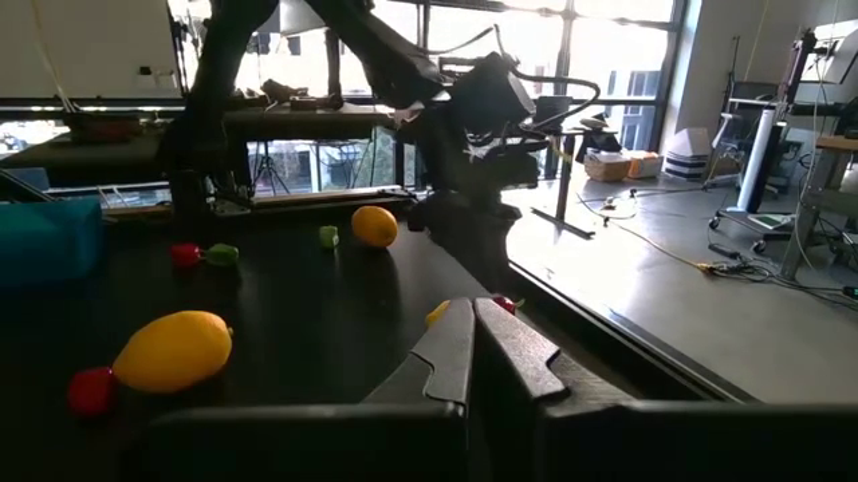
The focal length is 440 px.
With the camera held level facing south, which way from centre lies the red pepper near (x=94, y=382), west or east? Answer: East
If the robot turned its wrist camera as little as possible so that the yellow fruit near (x=174, y=354) ended up dead centre, would it turn right or left? Answer: Left
